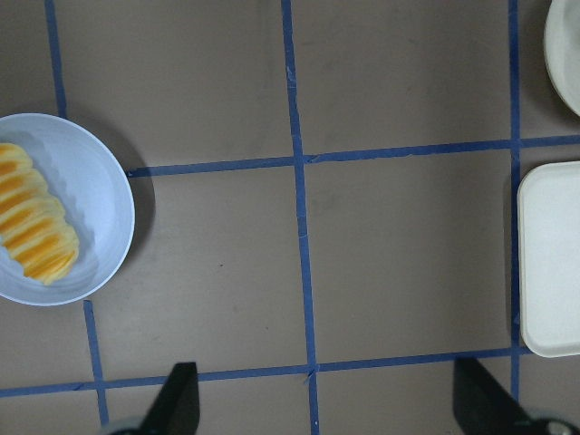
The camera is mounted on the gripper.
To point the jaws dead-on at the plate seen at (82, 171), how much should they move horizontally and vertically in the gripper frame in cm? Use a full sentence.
Lining up the fingers on the plate seen at (82, 171) means moving them 23.8 cm to the left and 7.8 cm up.
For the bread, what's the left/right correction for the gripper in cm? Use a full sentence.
In the left-right direction, the bread is displaced from the claw by 26.5 cm to the left.
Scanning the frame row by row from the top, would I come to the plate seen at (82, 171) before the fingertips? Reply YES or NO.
YES.
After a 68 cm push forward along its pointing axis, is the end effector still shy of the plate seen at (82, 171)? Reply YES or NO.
NO.
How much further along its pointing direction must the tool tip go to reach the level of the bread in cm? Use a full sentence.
In the pointing direction, the distance still to close between the jaws and the bread is 25.7 cm.
